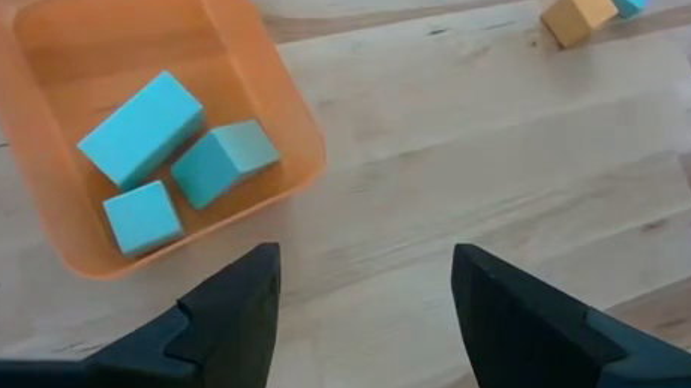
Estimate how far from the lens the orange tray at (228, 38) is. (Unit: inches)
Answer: 11.7 inches
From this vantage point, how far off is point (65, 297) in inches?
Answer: 10.1 inches
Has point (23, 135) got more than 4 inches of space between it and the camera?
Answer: Yep
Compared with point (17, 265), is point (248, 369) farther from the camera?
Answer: Nope
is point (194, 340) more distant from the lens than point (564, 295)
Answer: Nope
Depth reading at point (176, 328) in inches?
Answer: 2.6 inches
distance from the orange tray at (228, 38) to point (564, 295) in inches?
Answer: 10.5 inches
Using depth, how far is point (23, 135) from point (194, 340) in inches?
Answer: 9.1 inches
